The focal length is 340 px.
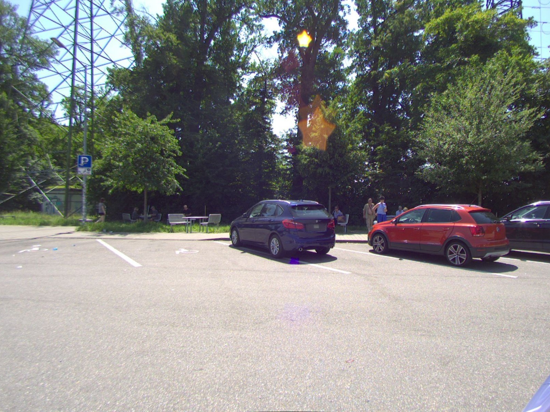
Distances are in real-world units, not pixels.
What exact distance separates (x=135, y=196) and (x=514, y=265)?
30.9 meters

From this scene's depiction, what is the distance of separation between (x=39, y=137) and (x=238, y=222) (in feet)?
189

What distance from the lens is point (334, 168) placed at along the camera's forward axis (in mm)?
18150

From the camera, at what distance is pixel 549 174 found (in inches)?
769

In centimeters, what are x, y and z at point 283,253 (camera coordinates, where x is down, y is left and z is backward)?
(122, -23, -912)

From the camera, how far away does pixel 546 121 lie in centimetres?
2110

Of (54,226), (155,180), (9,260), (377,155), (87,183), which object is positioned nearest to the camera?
(9,260)

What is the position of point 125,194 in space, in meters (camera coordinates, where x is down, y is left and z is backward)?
(-1.03, 13.39, -31.30)

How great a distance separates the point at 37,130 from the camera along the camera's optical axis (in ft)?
163

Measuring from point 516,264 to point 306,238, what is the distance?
5.22m

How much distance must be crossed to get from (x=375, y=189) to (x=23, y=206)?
48.2 metres

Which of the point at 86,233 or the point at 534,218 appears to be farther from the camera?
the point at 86,233

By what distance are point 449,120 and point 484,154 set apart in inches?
106

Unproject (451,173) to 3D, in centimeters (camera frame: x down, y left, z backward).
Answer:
(-166, -927, -1747)

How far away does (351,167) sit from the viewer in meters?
17.5

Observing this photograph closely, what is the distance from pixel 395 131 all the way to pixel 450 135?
6.64 meters

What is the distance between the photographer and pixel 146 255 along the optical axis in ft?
31.7

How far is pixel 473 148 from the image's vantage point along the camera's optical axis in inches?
620

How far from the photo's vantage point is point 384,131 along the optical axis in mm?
24592

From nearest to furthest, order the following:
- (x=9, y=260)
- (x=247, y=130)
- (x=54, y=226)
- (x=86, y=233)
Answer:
(x=9, y=260), (x=86, y=233), (x=54, y=226), (x=247, y=130)

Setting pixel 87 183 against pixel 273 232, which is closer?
pixel 273 232

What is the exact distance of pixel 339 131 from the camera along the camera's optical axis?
17956mm

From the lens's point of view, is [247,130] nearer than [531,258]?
No
